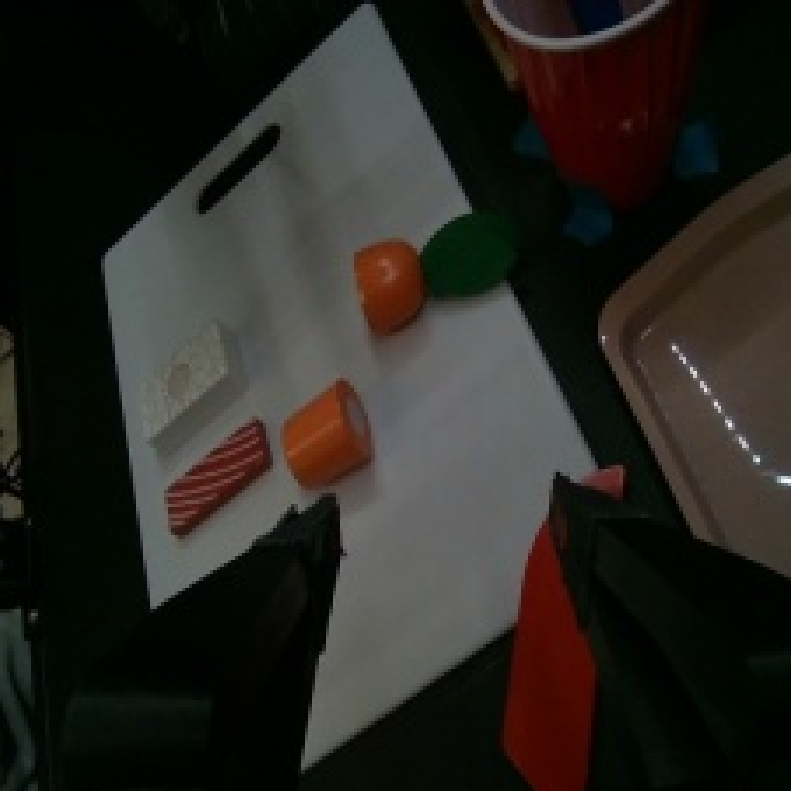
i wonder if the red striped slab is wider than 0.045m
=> no
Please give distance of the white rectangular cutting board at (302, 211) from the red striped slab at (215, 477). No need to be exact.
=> 0.16m
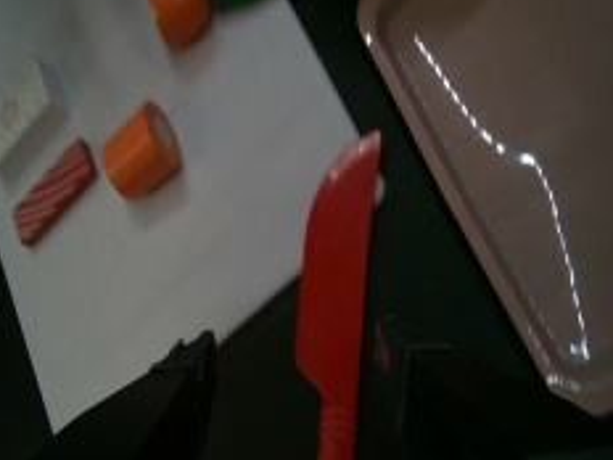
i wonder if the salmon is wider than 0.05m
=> no
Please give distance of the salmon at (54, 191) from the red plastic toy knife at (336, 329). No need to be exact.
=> 0.23m
